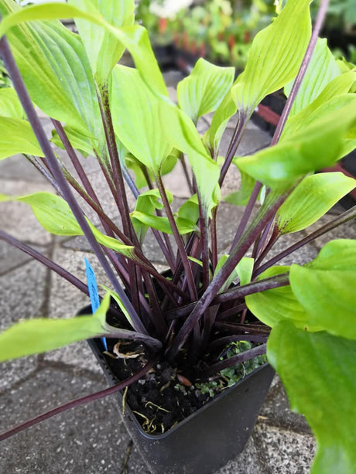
Q1. Determine whether the black plastic pot seen at (200, 427) is narrower than 20 centimetres. Reply YES or NO.
A1. YES

Q2. depth from camera for the green leaf seen at (65, 219)
(in cm) Use a full sentence.
A2. From where the picture was taken, the green leaf seen at (65, 219) is about 45.9 centimetres away.

